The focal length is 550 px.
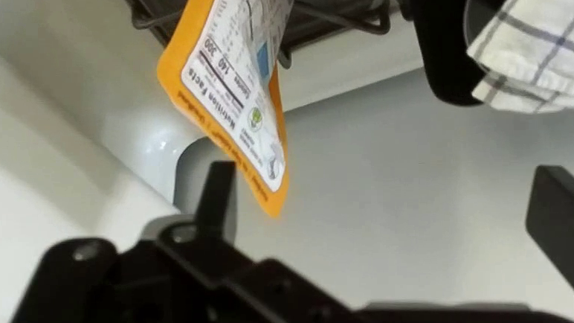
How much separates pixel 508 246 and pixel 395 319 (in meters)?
0.417

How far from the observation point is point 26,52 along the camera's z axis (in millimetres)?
482

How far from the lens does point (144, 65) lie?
54.1 cm

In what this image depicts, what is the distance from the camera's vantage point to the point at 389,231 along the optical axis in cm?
51.6

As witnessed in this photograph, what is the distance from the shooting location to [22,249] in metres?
0.373

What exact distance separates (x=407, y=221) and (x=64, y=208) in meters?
0.298

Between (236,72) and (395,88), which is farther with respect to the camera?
(395,88)

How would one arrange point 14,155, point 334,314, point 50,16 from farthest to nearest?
point 50,16 > point 14,155 > point 334,314

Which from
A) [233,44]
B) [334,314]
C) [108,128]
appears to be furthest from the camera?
[108,128]

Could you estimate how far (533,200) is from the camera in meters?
0.161

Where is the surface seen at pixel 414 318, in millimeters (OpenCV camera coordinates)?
(22, 27, 95)

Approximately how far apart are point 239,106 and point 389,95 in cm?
28.3

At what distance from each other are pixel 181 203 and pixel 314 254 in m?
0.171

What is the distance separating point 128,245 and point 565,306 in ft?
1.166

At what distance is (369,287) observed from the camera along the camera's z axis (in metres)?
0.503

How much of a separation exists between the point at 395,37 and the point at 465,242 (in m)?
0.200

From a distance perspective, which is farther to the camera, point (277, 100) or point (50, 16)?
point (50, 16)

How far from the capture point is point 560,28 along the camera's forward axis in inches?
11.40

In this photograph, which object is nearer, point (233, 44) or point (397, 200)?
point (233, 44)

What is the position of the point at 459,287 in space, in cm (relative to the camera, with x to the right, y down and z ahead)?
(14.6, 10.7, 47.4)

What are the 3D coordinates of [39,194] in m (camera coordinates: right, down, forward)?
(-0.176, 0.023, 0.387)

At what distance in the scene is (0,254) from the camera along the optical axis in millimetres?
358

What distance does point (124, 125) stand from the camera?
1.872ft
